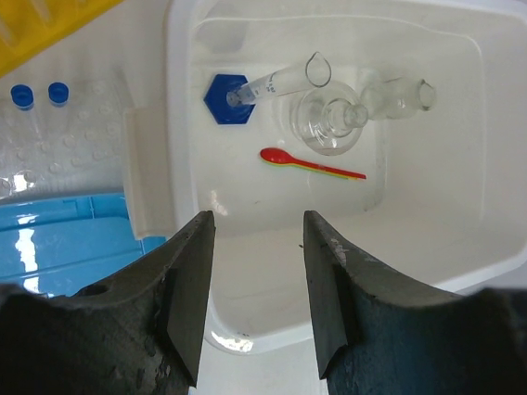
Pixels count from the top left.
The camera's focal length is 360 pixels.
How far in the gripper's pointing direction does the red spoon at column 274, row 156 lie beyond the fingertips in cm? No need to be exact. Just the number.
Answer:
19
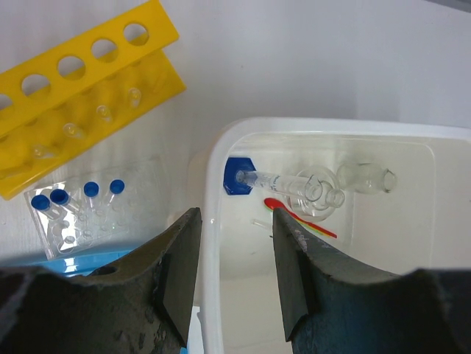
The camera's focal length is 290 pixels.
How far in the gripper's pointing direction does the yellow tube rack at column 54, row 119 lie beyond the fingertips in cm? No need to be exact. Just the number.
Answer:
16
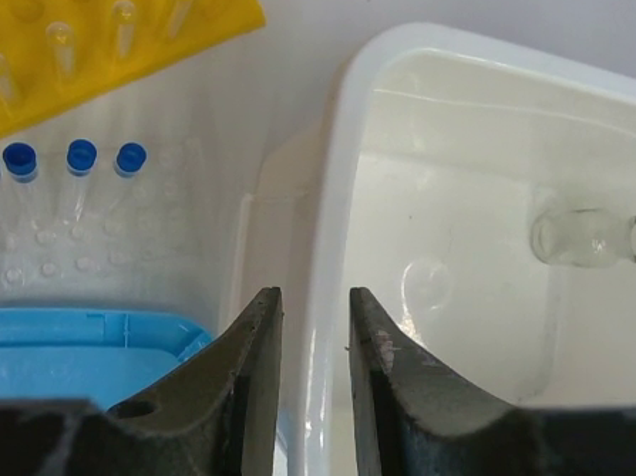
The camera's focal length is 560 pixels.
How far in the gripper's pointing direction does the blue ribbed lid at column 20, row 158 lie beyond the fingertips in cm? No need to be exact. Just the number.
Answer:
11
